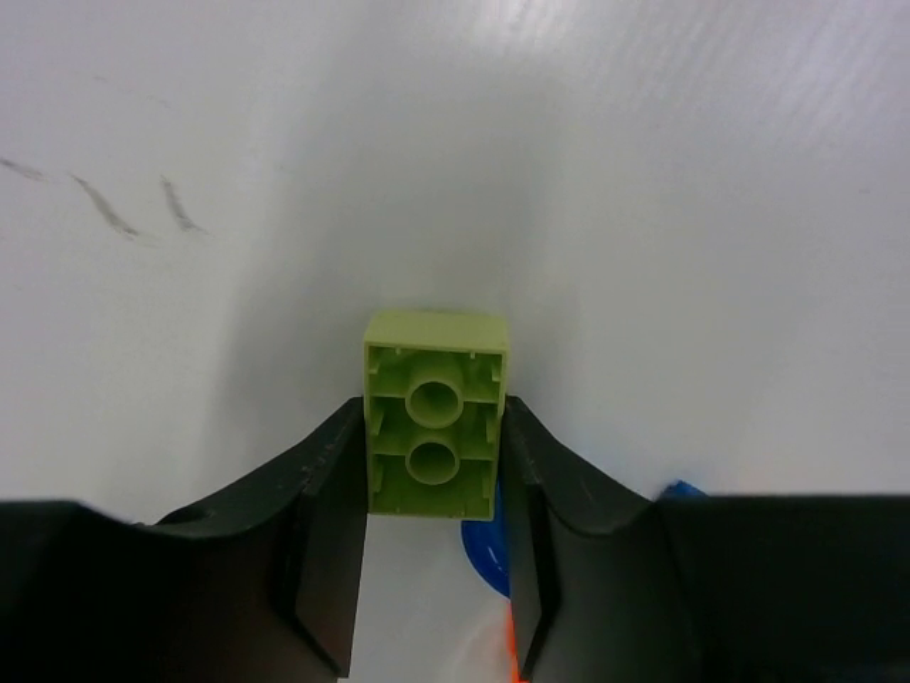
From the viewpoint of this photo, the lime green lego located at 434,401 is 13 cm away.
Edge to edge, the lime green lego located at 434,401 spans 3 cm.
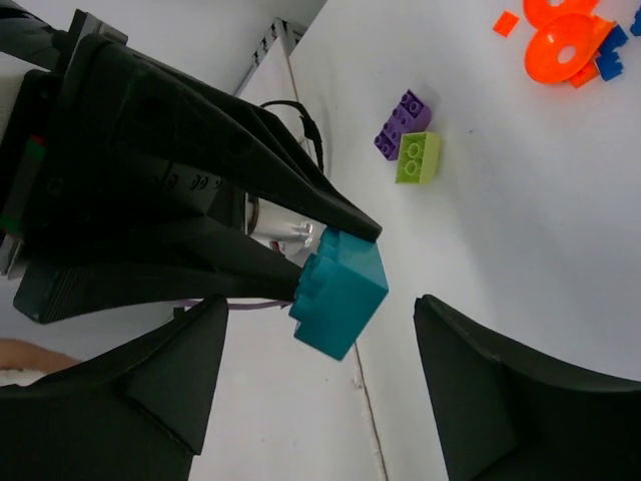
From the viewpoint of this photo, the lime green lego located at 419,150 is 36 cm away.
